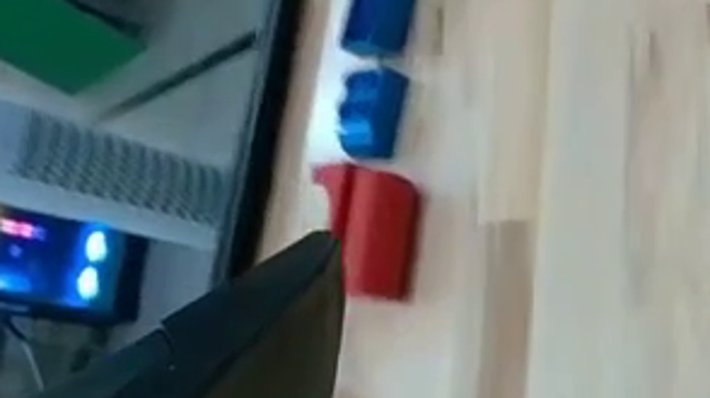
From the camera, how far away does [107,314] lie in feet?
9.32

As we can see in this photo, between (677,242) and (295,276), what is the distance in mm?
220

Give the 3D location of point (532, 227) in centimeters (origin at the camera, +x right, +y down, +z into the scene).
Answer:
(7.7, 1.3, 33.3)

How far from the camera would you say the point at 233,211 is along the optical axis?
0.52 m

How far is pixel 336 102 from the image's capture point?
17.82 inches

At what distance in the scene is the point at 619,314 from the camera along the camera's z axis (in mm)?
288

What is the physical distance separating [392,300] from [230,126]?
7.560 ft

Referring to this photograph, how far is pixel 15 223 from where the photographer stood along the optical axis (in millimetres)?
2828

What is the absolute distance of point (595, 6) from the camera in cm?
33.6

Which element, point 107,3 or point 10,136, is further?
point 107,3

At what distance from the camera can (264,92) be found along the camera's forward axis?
0.53 metres

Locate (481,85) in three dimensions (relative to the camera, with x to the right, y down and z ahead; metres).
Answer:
(0.064, -0.057, 0.383)

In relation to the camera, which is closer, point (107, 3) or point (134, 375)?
point (134, 375)

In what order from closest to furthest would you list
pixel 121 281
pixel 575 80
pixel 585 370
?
pixel 585 370 < pixel 575 80 < pixel 121 281

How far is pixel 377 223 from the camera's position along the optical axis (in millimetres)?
385

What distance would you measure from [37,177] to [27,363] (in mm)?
1972

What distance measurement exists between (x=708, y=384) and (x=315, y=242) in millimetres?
201

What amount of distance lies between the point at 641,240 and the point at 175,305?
8.221 ft

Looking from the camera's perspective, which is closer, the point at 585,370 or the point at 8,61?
the point at 585,370

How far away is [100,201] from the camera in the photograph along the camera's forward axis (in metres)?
1.48

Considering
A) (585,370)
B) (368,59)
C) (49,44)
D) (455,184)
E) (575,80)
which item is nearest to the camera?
(585,370)

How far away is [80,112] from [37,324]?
4.422 ft

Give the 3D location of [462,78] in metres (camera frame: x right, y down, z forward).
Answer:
(0.056, -0.062, 0.396)
